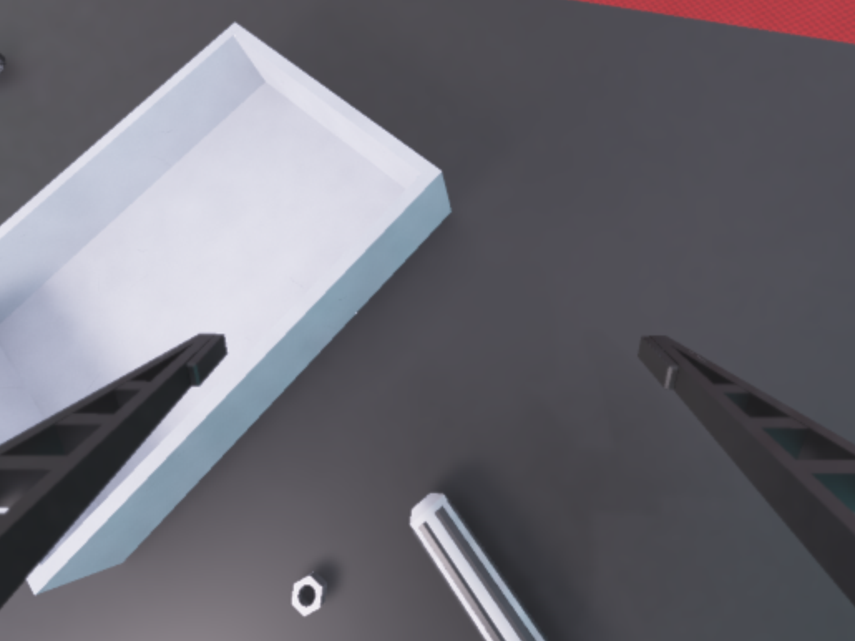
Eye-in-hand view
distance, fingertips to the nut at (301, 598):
0.11 metres
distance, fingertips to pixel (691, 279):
0.11 metres
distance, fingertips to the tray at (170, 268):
0.15 metres
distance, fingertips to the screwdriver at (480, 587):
0.08 metres
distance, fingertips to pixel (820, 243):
0.15 metres
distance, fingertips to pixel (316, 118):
0.14 metres
